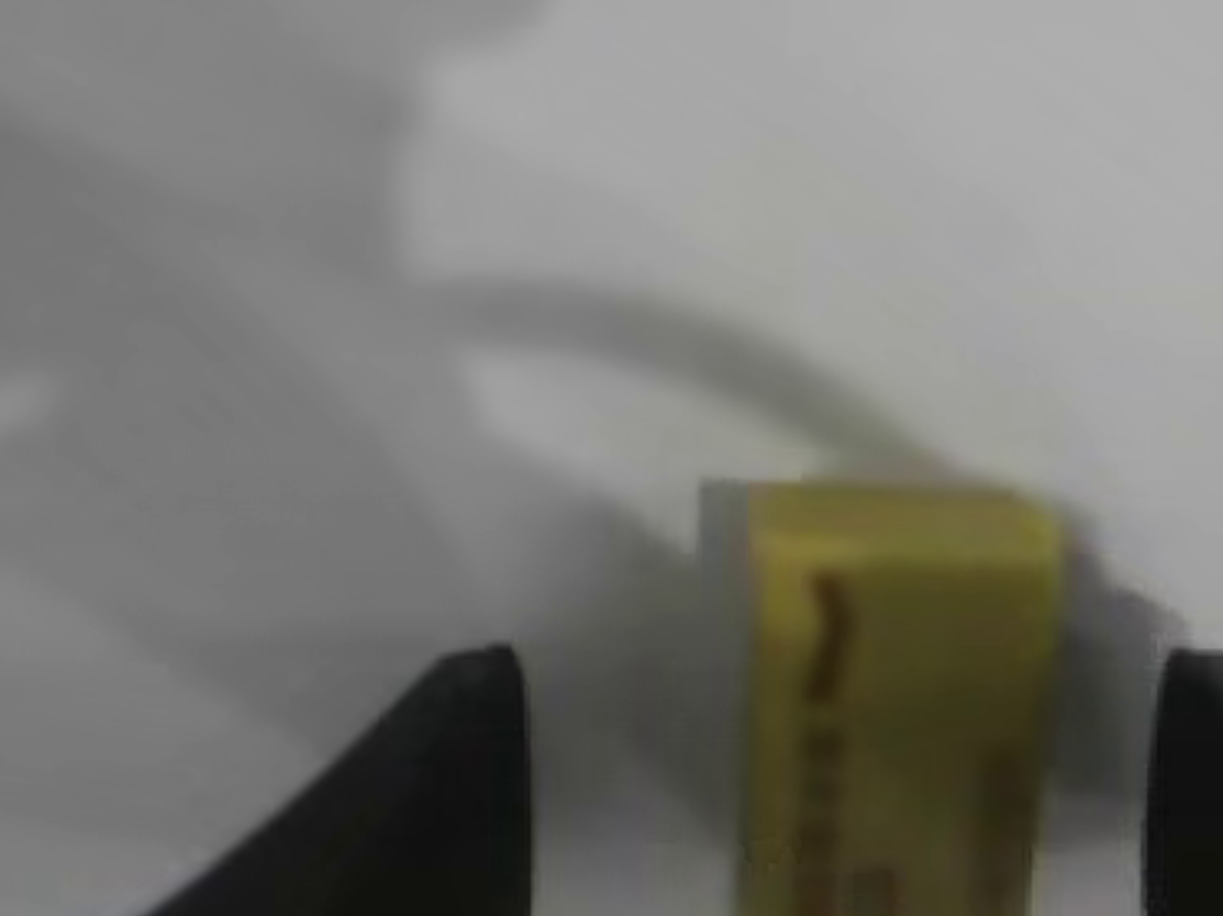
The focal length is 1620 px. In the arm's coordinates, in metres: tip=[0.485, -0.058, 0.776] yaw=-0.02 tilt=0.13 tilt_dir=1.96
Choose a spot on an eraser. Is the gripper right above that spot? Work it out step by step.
Eraser: at (891, 713)
Where the gripper would land: (839, 814)
Error right in the picture ≈ 0.004 m
Error up in the picture ≈ 0.011 m
Picture right, in the arm's axes = (cos(yaw), sin(yaw)) = (cos(-0.02), sin(-0.02)) = (1.000, -0.020)
Picture up, in the arm's axes = (-sin(yaw), cos(yaw)) = (0.020, 1.000)
Move = error right × picture right + error up × picture up = 0.004 × (1.000, -0.020) + 0.011 × (0.020, 1.000) = (0.004, 0.011) m
Target = tip + move = (0.485, -0.058) + (0.004, 0.011) = (0.489, -0.047) m
Length of the move = √(0.004² + 0.011²) = 0.012 m
Lined up (within 0.02 m)? 0.012 < 0.02, so yes
